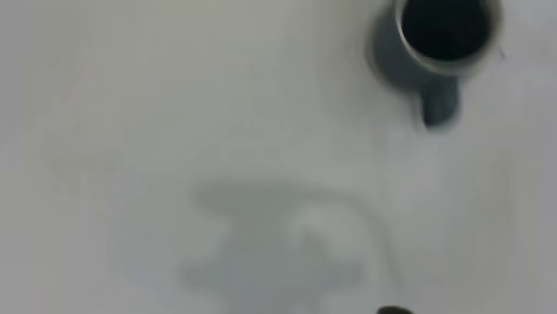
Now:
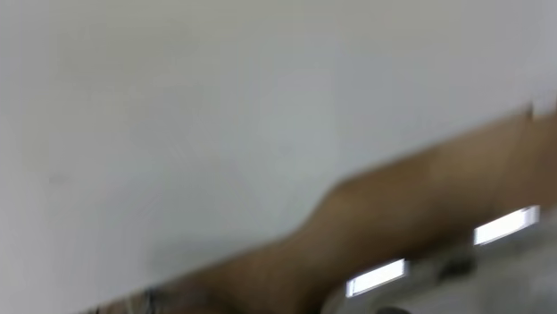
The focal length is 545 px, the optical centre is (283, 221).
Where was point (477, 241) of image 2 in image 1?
out of view
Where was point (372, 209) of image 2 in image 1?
out of view
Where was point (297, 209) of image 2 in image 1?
out of view
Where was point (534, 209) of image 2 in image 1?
out of view
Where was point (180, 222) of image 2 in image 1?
out of view
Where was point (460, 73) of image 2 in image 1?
[523, 299]
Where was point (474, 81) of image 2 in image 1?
[537, 301]
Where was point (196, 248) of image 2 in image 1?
out of view
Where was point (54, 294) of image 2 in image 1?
out of view
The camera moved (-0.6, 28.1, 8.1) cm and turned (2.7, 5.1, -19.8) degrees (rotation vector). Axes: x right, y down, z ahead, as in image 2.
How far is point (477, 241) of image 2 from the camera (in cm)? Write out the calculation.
In image 1: out of view, so can't triangulate
Estimated depth ≈ 45.4 cm
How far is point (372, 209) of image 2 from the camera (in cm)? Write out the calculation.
In image 1: out of view, so can't triangulate
Estimated depth ≈ 44.7 cm
